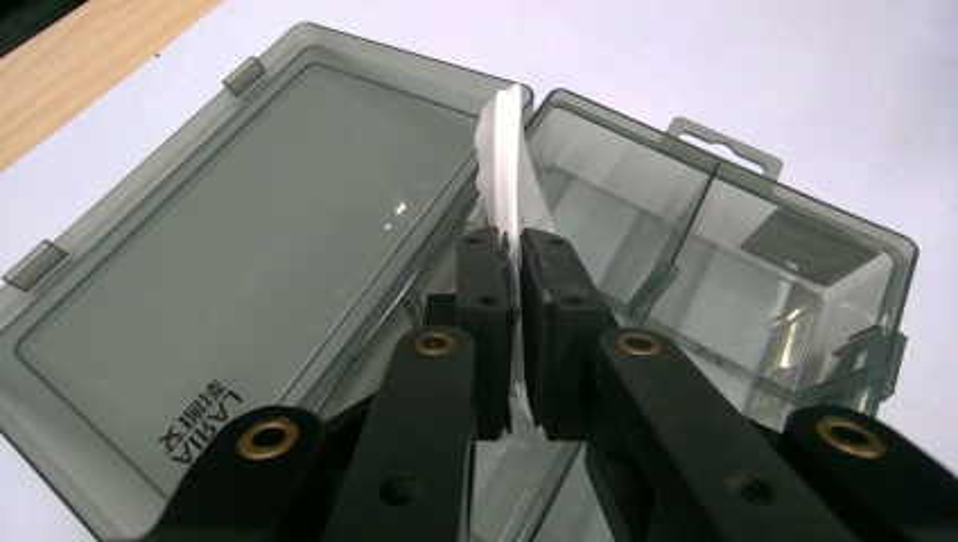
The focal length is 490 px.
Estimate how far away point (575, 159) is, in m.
0.203
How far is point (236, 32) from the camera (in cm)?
25.1
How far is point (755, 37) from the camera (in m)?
0.251
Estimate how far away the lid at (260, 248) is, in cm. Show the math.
Physical span ~ 21.3 cm
Edges: (28, 456), (462, 70)
Span in pixels = sqrt((462 - 28)**2 + (456 - 70)**2) = 581 px
Distance from the camera = focal length * physical span / span in pixels = 490 * 21.3 / 581 = 18.0 cm
